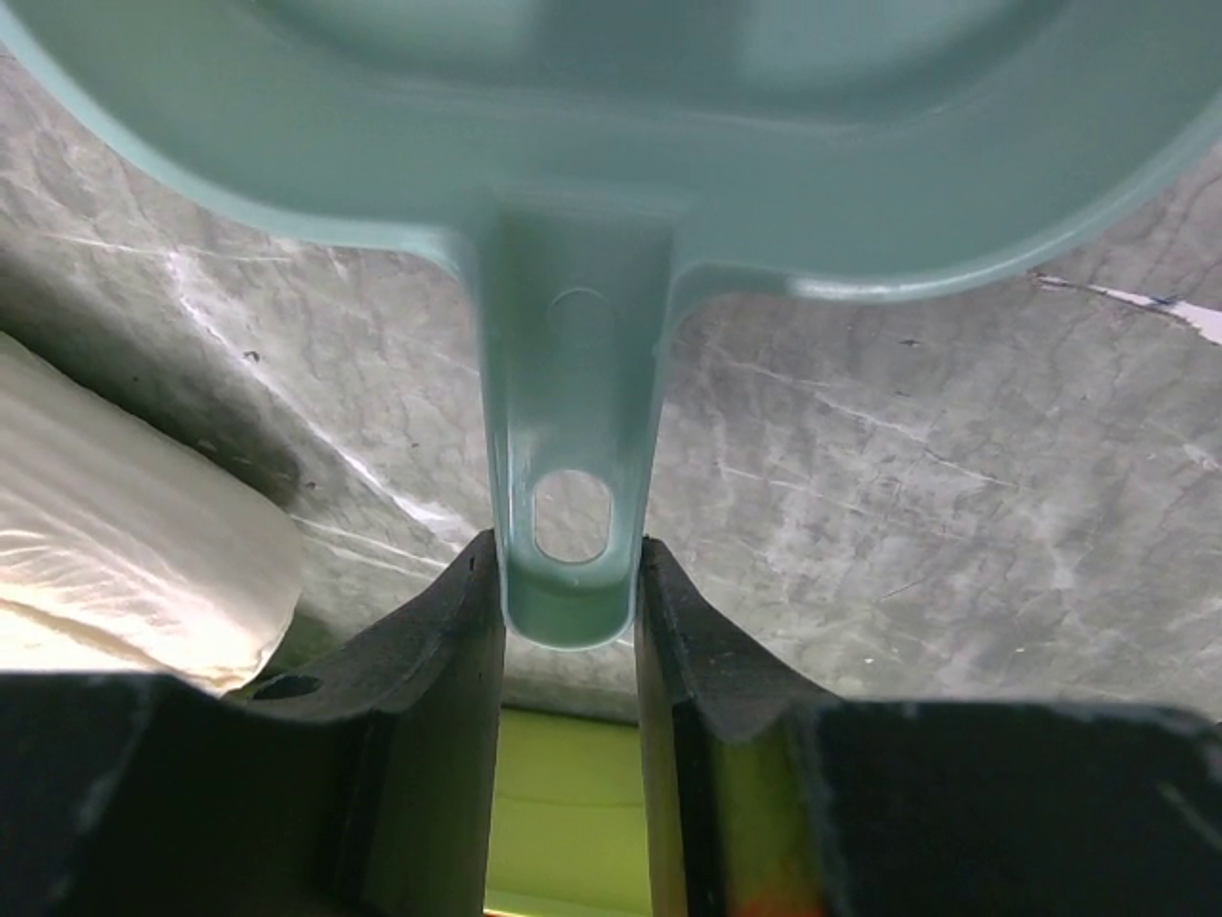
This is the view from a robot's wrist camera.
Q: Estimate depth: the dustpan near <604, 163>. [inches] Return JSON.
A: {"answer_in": 4.2}
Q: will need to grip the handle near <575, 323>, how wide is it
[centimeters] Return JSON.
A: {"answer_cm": 2.7}
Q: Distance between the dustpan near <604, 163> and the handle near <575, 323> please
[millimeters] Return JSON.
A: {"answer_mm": 23}
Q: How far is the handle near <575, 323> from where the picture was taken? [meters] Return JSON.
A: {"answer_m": 0.109}
